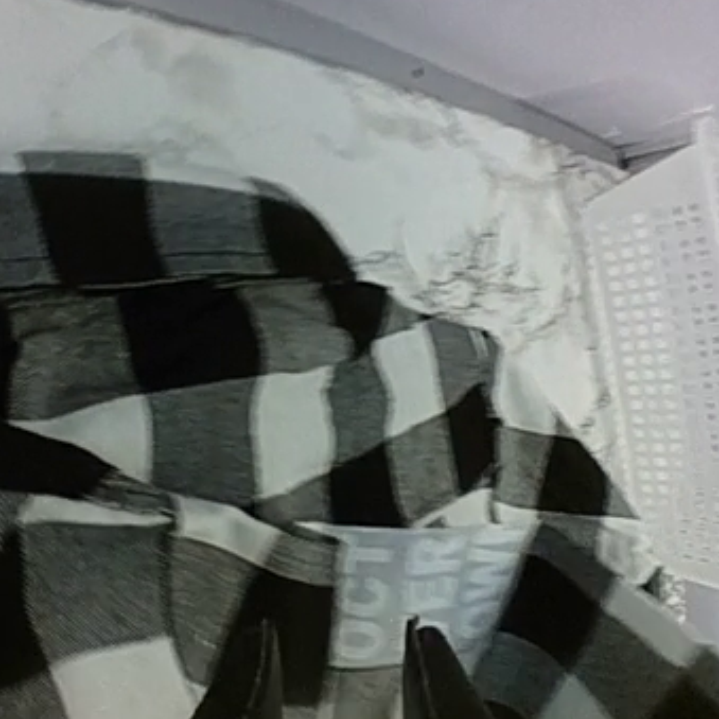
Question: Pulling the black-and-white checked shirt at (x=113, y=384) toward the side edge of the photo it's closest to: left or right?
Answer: left

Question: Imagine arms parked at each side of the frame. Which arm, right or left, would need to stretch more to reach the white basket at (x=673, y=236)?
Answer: left

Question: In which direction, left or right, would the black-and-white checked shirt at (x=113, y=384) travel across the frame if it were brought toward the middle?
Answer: right

